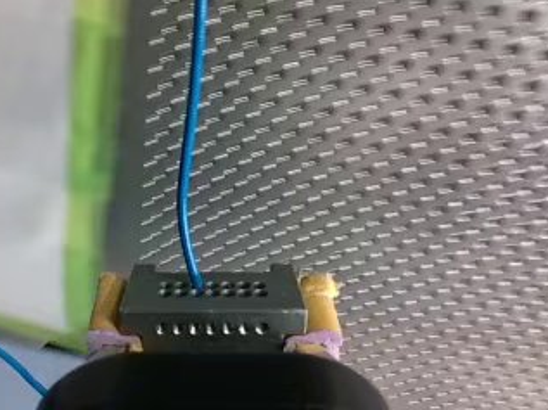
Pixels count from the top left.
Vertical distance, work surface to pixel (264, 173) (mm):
0
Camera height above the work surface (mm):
363
